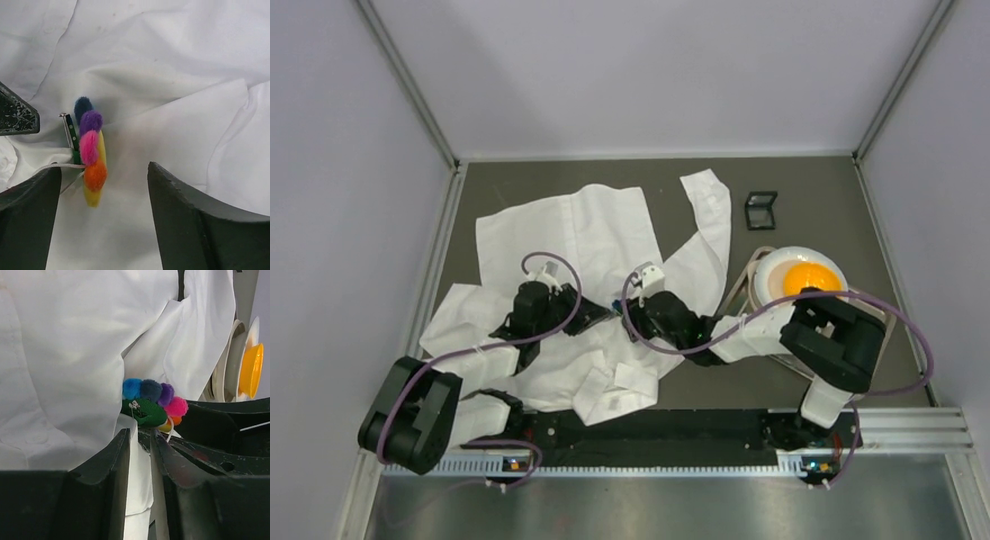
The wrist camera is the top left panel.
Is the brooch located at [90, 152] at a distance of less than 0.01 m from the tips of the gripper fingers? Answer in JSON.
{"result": false}
